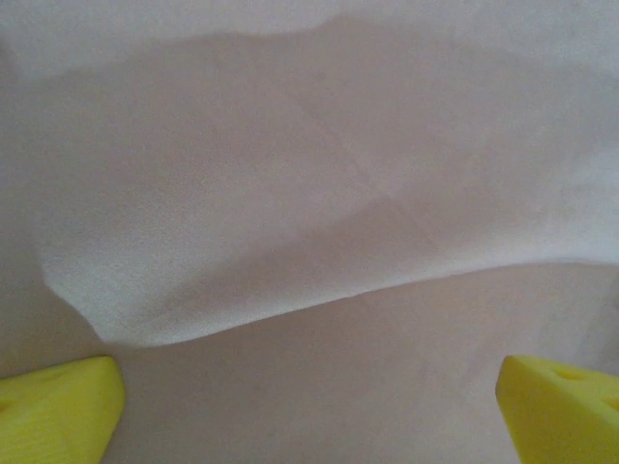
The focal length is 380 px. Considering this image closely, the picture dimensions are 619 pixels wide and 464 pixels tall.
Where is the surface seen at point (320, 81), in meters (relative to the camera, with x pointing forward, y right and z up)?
(0.115, 0.005, 0.046)

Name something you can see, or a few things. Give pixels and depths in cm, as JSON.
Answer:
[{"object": "pink cloth", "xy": [290, 192], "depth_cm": 11.2}]

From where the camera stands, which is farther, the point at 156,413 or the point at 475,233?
the point at 475,233

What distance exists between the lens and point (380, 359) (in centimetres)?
13.5

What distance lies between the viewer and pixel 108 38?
0.09 meters

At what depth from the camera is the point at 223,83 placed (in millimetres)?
100

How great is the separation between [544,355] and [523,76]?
0.14m

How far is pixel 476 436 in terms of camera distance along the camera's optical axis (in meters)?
0.17

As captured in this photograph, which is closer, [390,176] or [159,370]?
[159,370]

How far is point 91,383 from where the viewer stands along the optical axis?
8.2 cm

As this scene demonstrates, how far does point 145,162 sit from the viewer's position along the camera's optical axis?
92mm

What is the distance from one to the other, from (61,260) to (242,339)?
50mm

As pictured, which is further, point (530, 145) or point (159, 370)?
point (530, 145)

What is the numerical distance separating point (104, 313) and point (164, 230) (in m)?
0.02

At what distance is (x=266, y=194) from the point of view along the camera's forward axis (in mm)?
108

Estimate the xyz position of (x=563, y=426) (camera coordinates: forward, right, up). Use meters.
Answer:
(0.071, 0.049, -0.037)

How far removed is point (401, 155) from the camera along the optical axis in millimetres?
134

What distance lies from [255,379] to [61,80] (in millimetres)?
90
